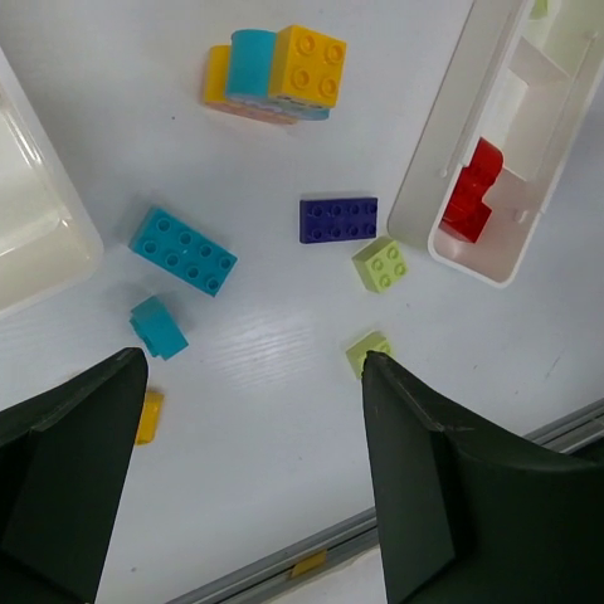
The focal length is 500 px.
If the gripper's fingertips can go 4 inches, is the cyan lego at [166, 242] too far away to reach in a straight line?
Yes.

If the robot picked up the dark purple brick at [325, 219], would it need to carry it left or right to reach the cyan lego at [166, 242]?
Left.

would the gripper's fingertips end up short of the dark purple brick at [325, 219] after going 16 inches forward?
No.

